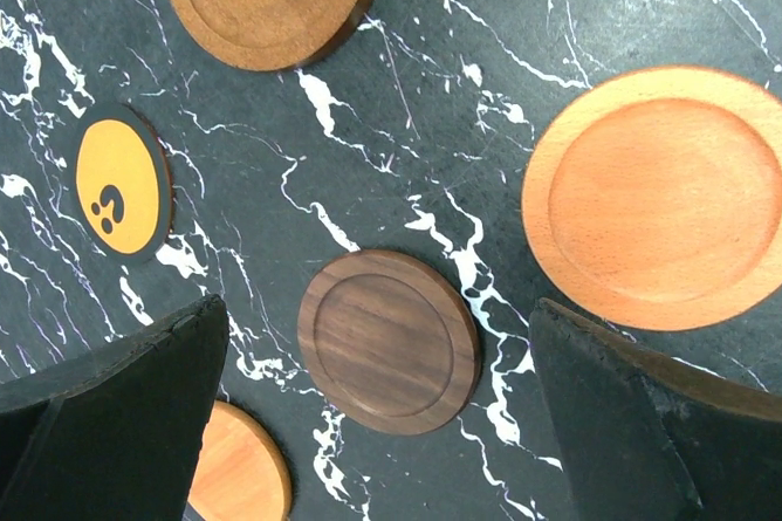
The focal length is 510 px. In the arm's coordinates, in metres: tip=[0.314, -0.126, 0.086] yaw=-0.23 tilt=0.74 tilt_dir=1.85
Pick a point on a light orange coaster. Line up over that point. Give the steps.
Light orange coaster: pixel (672, 190)
Spot straight below the gripper: (449, 249)
Offset right in the image: about 0.078 m
Offset up in the image: about 0.031 m
Image right, in the arm's axes = (cos(yaw), sin(yaw)) = (cos(-0.23), sin(-0.23)) = (0.974, -0.228)
Image up, in the arm's axes = (-sin(yaw), cos(yaw)) = (0.228, 0.974)
Move = offset right * image right + offset up * image up = 0.078 * (0.974, -0.228) + 0.031 * (0.228, 0.974) = (0.083, 0.012) m
New position = tip + move = (0.314, -0.126) + (0.083, 0.012) = (0.397, -0.114) m
Length of the move = sqrt(0.083^2 + 0.012^2) = 0.084 m
Lined up already (within 0.02 m)? 0.084 >= 0.02, so no
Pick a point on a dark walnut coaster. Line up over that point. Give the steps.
Dark walnut coaster: pixel (385, 324)
Spot straight below the gripper: (449, 249)
Offset right in the image: about -0.026 m
Offset up in the image: about -0.036 m
Image right, in the arm's axes = (cos(yaw), sin(yaw)) = (cos(-0.23), sin(-0.23)) = (0.974, -0.228)
Image up, in the arm's axes = (-sin(yaw), cos(yaw)) = (0.228, 0.974)
Move = offset right * image right + offset up * image up = -0.026 * (0.974, -0.228) + (-0.036) * (0.228, 0.974) = (-0.034, -0.029) m
New position = tip + move = (0.314, -0.126) + (-0.034, -0.029) = (0.280, -0.155) m
Length of the move = sqrt((-0.034)^2 + (-0.029)^2) = 0.045 m
Lined up already (within 0.02 m)? 0.045 >= 0.02, so no
